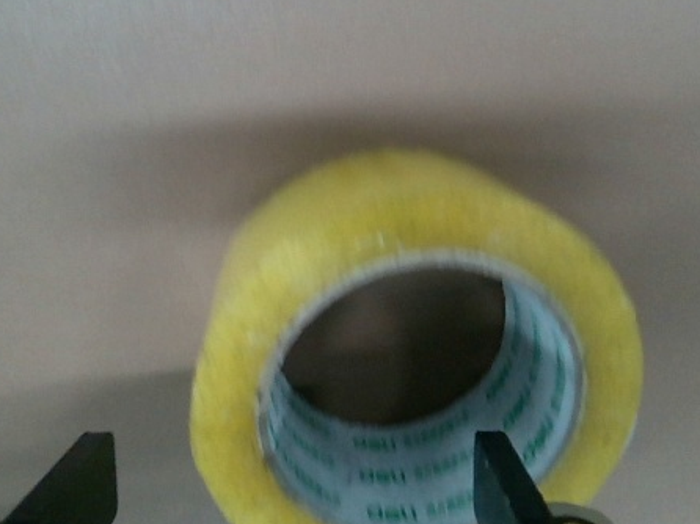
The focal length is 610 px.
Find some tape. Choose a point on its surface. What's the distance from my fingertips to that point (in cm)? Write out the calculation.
Where the fingertips would meet: pixel (296, 445), depth ≈ 16.4 cm
Tape: pixel (416, 367), depth ≈ 19.1 cm
Forward = object depth - fingertip depth = 19.1 - 16.4 = 2.7 cm
Right of the fingertips ≈ 3.6 cm
Down from the fingertips ≈ -1.4 cm
Straight-line distance = √(forward² + right² + down²) = √(2.7² + 3.6² + (-1.4)²) = 4.7 cm
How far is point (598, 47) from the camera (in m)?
0.17
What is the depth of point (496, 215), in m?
0.13
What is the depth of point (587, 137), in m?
0.17
